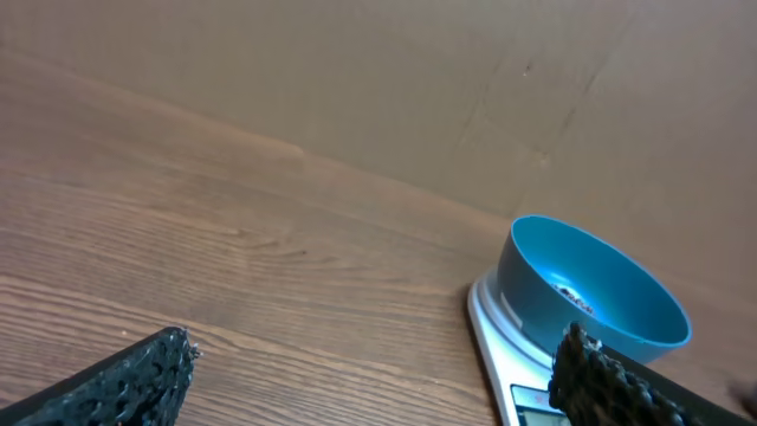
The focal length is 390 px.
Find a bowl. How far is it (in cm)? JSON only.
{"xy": [569, 278], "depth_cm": 42.7}
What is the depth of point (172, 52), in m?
0.53
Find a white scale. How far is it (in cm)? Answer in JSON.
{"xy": [518, 362], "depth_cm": 32.9}
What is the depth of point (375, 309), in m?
0.36
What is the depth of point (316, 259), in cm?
38.6
